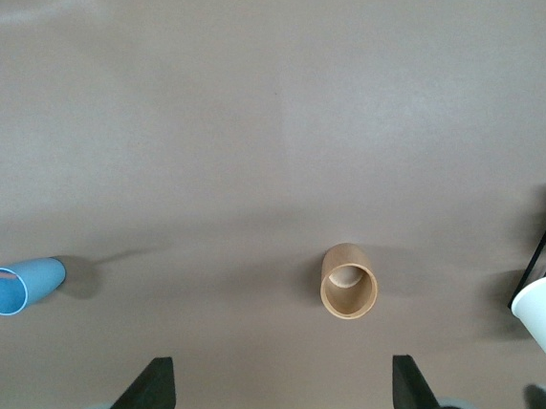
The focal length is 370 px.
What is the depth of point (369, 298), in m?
0.525
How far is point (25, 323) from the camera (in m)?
0.694
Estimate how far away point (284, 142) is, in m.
0.606
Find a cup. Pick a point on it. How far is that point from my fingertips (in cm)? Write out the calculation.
Where the fingertips would meet: pixel (283, 359), depth ≈ 16.4 cm
Cup: pixel (29, 284), depth ≈ 57.1 cm
Ahead = object depth − fingertip depth = 57.1 − 16.4 = 40.7 cm
Right of the fingertips ≈ -42.4 cm
Down from the fingertips ≈ 3.3 cm
Straight-line distance = √(ahead² + right² + down²) = √(40.7² + (-42.4)² + 3.3²) = 58.9 cm
